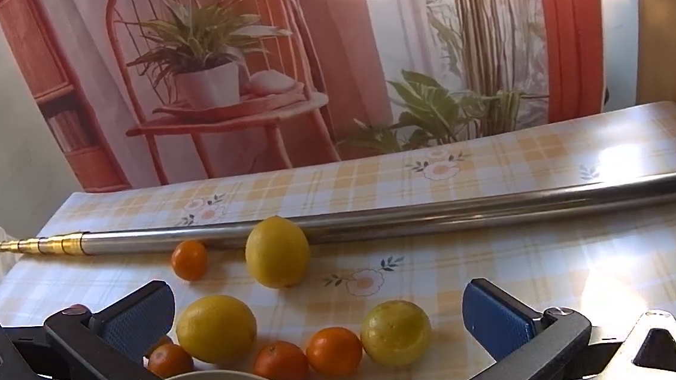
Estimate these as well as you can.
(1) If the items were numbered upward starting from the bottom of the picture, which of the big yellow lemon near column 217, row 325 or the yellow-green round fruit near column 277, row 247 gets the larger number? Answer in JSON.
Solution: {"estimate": "the yellow-green round fruit"}
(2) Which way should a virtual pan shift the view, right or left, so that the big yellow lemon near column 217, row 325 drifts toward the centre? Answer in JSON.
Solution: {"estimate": "left"}
